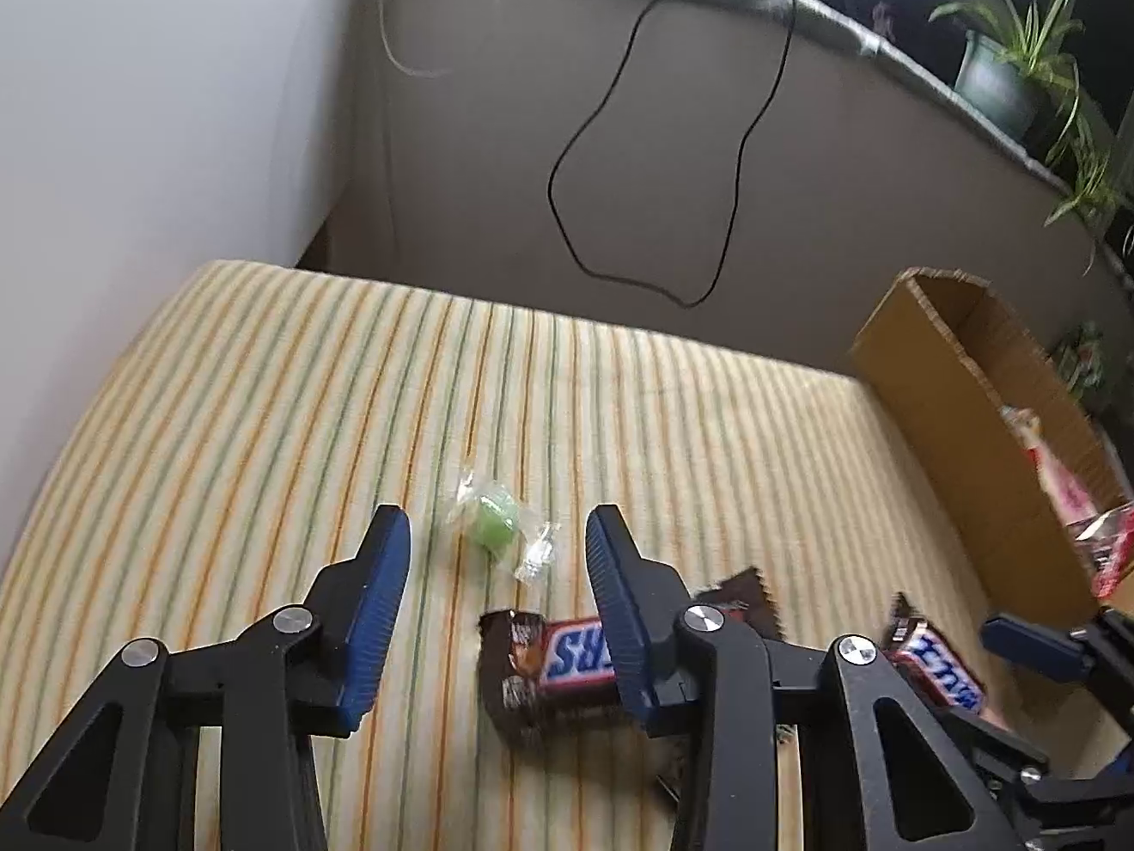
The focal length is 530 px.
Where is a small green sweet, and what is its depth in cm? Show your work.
Position in the image: (491, 531)
Edge pixels: (487, 550), (502, 490)
Apparent size = sqrt((502 - 487)^2 + (550 - 490)^2) = 62 px
Physical size ≈ 1.8 cm
Distance = focal length * physical size / apparent size = 530 * 1.8 / 62 = 15.4 cm
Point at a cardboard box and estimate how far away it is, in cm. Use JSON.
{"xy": [945, 352], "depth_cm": 19.1}
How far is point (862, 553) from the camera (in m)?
0.171
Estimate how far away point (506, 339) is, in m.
0.211
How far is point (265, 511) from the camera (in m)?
0.144
